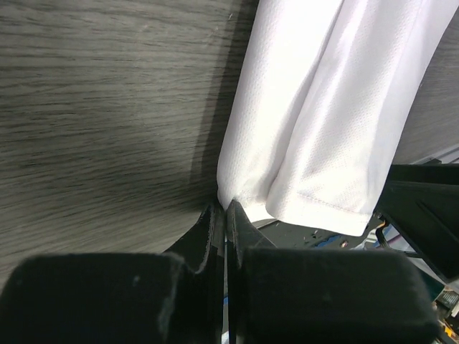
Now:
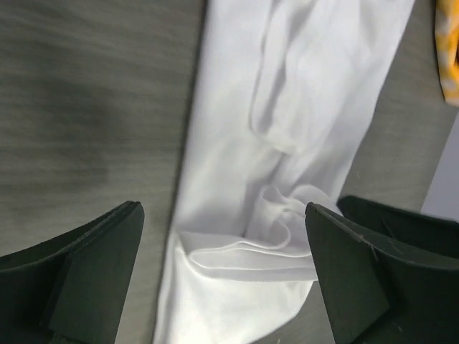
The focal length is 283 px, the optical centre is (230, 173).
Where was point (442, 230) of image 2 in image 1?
moved
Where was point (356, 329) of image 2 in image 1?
on the gripper
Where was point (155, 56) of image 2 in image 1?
out of view
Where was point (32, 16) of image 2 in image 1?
out of view
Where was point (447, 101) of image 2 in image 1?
out of view
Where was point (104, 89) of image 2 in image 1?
out of view
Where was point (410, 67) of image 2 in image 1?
out of view
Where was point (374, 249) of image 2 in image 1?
on the gripper
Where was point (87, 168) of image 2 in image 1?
out of view
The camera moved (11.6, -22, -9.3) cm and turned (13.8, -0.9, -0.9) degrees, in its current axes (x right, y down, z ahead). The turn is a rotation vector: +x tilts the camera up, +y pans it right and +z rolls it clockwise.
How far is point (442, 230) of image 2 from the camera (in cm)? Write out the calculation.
Match in image 1: it moved, so can't triangulate
Estimated depth ≈ 17.5 cm
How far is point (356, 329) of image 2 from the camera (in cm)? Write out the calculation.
Match in image 1: it moves with the camera, so can't triangulate
Estimated depth ≈ 9.1 cm
